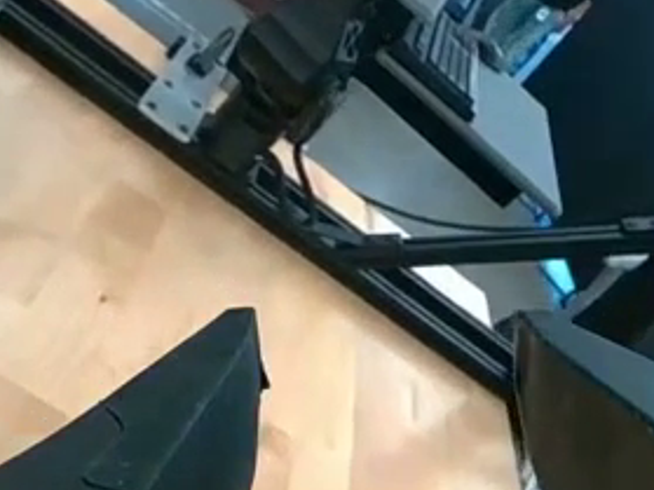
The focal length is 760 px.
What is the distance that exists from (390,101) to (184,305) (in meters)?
0.663

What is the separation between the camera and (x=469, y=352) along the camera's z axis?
0.738 metres

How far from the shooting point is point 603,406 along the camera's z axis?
0.261ft

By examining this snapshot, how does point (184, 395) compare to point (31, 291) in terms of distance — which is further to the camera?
point (31, 291)

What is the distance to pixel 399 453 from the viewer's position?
0.580 metres

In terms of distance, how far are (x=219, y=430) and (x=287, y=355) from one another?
19.36 inches

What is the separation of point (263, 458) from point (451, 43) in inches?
38.51

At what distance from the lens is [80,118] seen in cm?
58.9

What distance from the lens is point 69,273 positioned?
0.471 meters

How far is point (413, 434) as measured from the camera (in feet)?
2.001

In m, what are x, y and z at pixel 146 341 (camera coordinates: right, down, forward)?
(-0.113, 0.060, 0.478)

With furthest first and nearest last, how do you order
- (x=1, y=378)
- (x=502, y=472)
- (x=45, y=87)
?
(x=502, y=472) → (x=45, y=87) → (x=1, y=378)

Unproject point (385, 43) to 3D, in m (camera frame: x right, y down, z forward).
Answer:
(0.081, -0.282, 1.052)

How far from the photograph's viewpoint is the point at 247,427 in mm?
97

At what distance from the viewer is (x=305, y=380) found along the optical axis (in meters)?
0.563

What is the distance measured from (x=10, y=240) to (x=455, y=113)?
784 millimetres

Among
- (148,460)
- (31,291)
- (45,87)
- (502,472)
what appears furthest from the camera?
(502,472)

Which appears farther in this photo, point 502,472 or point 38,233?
point 502,472

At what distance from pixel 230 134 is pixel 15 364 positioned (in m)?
0.293

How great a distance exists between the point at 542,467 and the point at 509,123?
4.270 ft

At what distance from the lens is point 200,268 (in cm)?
56.6

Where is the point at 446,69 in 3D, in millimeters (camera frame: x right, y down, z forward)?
(175, -259, 1112)
